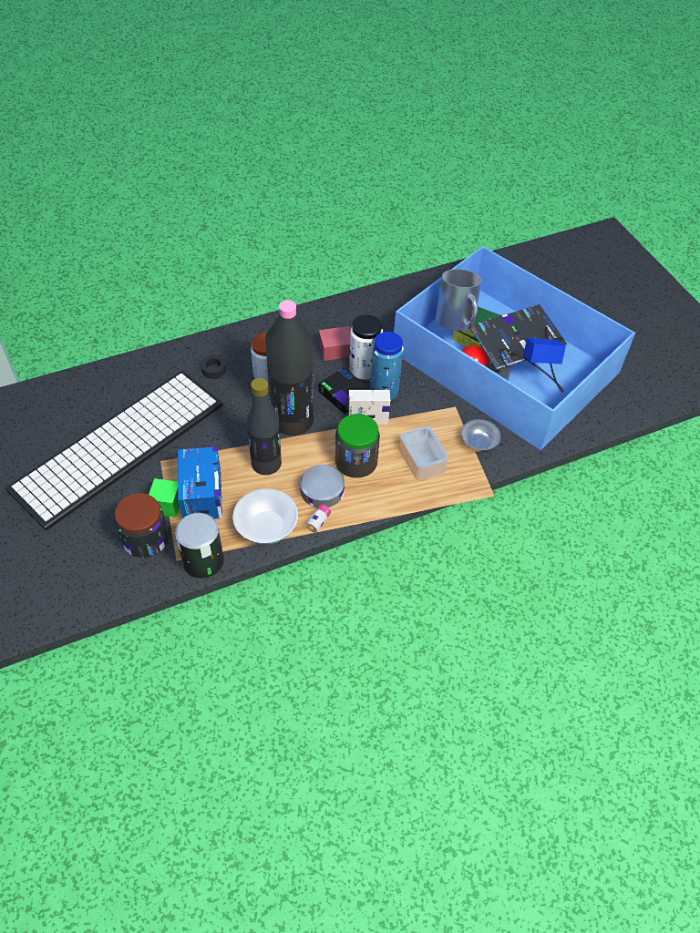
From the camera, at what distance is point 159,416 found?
173.1 cm

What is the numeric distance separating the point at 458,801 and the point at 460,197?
242.0 centimetres

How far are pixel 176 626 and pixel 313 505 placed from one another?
888 millimetres

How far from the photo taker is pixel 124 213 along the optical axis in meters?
3.393

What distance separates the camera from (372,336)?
1727 mm

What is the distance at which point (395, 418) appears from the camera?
1.766 metres

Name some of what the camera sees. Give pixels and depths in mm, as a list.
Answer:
- block (166,496): 1576 mm
- tray (423,453): 1710 mm

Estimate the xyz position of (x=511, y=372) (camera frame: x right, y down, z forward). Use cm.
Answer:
(35.2, -20.5, 185.1)

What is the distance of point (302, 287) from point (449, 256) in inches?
23.48

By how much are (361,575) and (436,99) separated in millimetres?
2560

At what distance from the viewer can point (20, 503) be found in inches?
63.04

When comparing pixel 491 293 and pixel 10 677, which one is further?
pixel 10 677

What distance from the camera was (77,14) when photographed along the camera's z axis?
14.312 ft

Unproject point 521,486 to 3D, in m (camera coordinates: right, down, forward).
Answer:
(0.533, 0.061, 2.637)

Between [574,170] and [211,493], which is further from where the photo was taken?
[574,170]

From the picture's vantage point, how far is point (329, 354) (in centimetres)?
185.0

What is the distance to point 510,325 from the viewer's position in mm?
1797

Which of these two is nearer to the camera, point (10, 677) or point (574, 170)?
point (10, 677)
